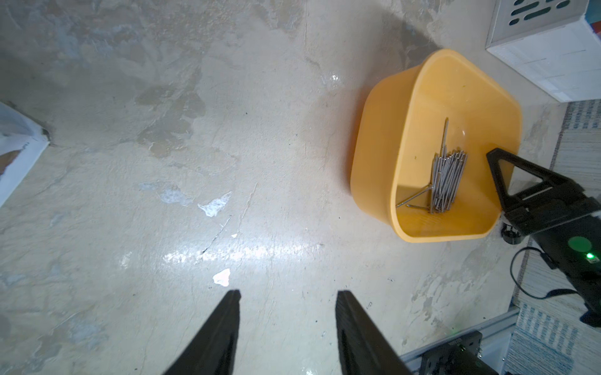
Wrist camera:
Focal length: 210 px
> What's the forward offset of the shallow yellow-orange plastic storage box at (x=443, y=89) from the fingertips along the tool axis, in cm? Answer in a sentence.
Along where the gripper points, the separation between its tips and the shallow yellow-orange plastic storage box at (x=443, y=89) is 20.7 centimeters.
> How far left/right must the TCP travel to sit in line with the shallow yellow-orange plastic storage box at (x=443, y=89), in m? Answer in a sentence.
Lining my fingers up with the shallow yellow-orange plastic storage box at (x=443, y=89) takes a sideways move of 0.180 meters to the right.
